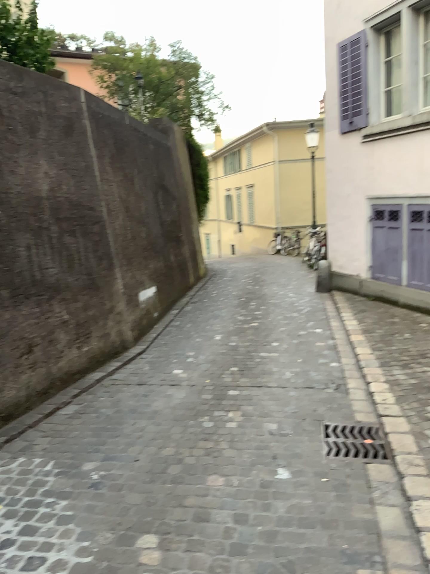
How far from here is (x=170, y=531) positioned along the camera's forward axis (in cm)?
221

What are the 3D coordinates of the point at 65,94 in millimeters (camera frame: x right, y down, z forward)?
(-1405, -1777, 4473)

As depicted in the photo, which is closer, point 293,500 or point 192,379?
point 293,500

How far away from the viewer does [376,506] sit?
235cm

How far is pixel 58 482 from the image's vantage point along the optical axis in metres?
2.67

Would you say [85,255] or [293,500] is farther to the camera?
[85,255]

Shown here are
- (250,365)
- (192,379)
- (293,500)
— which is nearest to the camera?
(293,500)

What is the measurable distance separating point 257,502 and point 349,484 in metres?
0.51

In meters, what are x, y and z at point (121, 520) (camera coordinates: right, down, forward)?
(-0.46, 1.13, 2.31)

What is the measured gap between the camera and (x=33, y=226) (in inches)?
155

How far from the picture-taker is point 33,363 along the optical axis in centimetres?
376

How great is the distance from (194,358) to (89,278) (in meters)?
1.31

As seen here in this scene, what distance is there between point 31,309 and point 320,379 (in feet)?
8.06

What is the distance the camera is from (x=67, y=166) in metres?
4.48

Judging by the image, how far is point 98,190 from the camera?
498cm

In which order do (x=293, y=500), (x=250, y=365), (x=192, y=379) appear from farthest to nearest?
1. (x=250, y=365)
2. (x=192, y=379)
3. (x=293, y=500)

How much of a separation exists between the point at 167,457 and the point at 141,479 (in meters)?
0.27

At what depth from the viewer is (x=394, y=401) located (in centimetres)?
355

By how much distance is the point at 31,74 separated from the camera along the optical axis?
4.01 meters

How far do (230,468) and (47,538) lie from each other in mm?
1023

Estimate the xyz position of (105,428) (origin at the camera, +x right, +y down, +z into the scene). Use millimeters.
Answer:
(-769, 993, 3342)

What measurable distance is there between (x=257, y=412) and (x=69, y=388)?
1656mm
